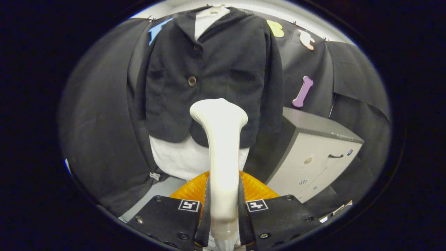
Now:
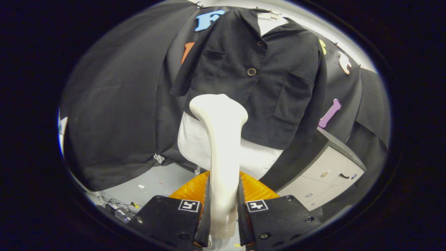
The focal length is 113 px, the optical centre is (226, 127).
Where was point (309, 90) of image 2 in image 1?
[259, 80]
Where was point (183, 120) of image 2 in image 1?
[151, 142]
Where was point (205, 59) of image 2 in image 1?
[150, 80]
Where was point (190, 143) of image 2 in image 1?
[164, 161]
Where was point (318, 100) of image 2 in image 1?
[275, 86]
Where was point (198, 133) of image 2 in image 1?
[165, 151]
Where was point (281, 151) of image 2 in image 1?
[248, 149]
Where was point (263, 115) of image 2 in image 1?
hidden
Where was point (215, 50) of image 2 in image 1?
[156, 69]
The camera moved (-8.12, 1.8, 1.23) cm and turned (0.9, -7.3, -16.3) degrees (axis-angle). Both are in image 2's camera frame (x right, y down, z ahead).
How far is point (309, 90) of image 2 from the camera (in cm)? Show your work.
In image 1: (259, 80)
Lens distortion: too large to triangulate
Estimated depth ≈ 23.3 cm
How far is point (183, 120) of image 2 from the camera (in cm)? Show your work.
In image 1: (151, 142)
Lens distortion: too large to triangulate
Estimated depth ≈ 32.5 cm
